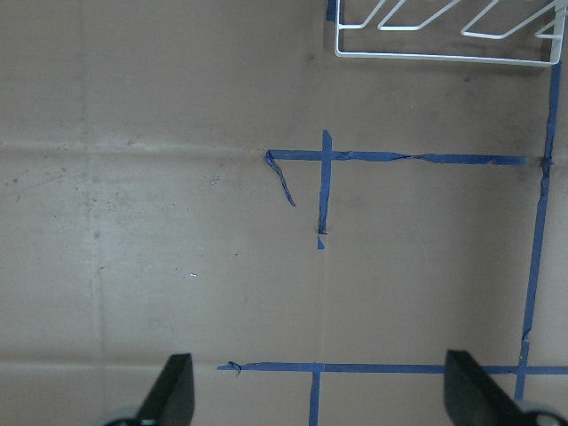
Prompt: Distance, the surface at [433, 194] to the surface at [324, 396], in millimeters?
Response: Around 263 millimetres

Prompt: Are the camera and the surface at [324, 396] separated by more than 370 millimetres? Write 1 for yes and 0 for no.
Response: 1

Prompt: I need to know: is the surface at [232, 19] over 600 millimetres from the camera? Write 1 for yes and 0 for no.
Response: 0

